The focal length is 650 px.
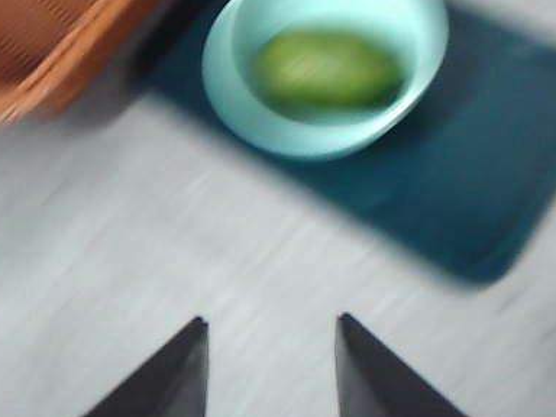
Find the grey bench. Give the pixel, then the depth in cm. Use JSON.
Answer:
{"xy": [158, 255], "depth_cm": 39.5}

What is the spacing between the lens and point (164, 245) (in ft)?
1.300

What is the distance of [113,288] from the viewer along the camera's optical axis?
393 millimetres

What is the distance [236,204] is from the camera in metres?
0.396

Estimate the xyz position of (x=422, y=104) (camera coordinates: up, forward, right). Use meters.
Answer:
(0.062, 0.390, 0.086)

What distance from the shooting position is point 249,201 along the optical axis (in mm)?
395

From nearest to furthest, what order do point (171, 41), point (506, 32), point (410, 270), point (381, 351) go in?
point (381, 351), point (410, 270), point (506, 32), point (171, 41)

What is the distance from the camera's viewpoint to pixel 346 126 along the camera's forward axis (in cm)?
35.8

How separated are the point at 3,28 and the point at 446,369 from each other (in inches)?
14.57

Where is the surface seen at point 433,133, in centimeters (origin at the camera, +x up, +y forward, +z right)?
(4.4, 38.4, 9.2)

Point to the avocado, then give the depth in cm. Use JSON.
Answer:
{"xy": [326, 71], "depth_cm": 35.3}

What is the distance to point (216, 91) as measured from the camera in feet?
1.379

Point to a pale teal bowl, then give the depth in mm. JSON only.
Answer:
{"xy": [410, 9], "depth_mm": 351}

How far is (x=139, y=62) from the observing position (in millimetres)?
435

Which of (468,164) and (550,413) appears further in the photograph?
(468,164)

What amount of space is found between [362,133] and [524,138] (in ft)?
0.338

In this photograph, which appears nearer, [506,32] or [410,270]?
[410,270]

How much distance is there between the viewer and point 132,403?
90mm

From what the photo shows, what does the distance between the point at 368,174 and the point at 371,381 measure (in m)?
0.294

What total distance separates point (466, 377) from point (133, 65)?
0.283 m

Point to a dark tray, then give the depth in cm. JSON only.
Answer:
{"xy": [519, 155], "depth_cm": 37.0}
